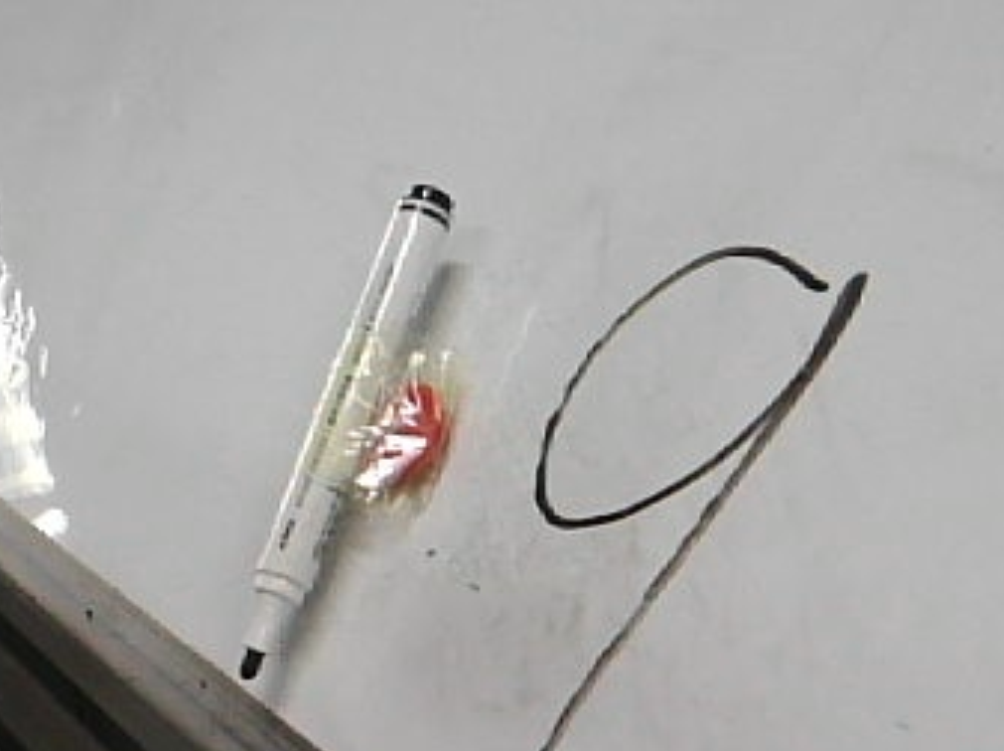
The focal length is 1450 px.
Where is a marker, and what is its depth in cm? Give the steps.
Pixel: (418, 227)
Edge pixels: (245, 679), (432, 188)
Size in the image = √((432 - 245)² + (679 - 188)²) = 525 px
True size ≈ 13.6 cm
Depth = focal length · true size / size in the image = 1450 · 13.6 / 525 = 37.6 cm
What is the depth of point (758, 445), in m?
0.309
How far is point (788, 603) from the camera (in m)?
0.288
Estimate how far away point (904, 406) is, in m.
0.291
